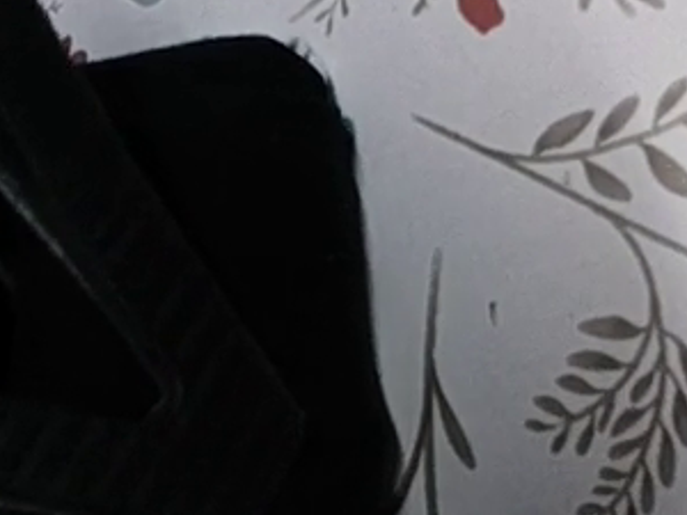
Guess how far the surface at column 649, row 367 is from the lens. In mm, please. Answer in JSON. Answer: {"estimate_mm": 82}
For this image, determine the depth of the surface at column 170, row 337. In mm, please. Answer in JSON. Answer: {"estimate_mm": 77}
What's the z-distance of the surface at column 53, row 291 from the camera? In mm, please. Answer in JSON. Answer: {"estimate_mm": 80}
